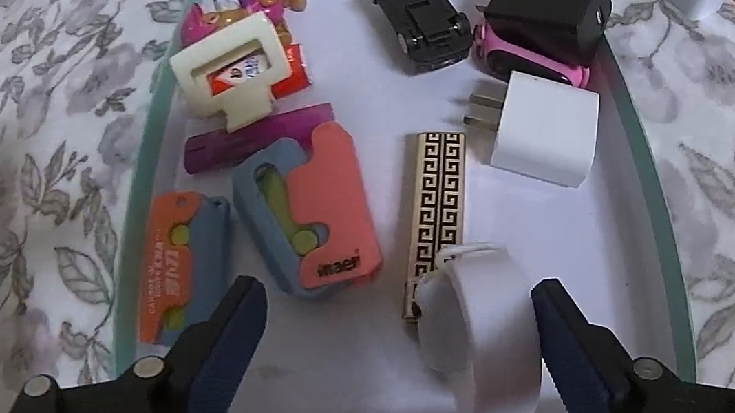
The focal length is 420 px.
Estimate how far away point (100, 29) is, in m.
0.278
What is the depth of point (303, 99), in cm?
21.4
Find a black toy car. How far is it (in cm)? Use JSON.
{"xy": [433, 32], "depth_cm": 19.1}
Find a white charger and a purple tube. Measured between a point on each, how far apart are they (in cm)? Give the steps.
White charger: pixel (544, 131), depth ~ 16.3 cm
Purple tube: pixel (212, 150), depth ~ 19.5 cm
Offset across the image ~ 15.0 cm
Depth offset = 19.5 - 16.3 = 3.2 cm
Straight-line distance = sqrt(offset across the image**2 + depth offset**2) = sqrt(15.0**2 + 3.2**2) = 15.3 cm
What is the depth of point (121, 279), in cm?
15.2
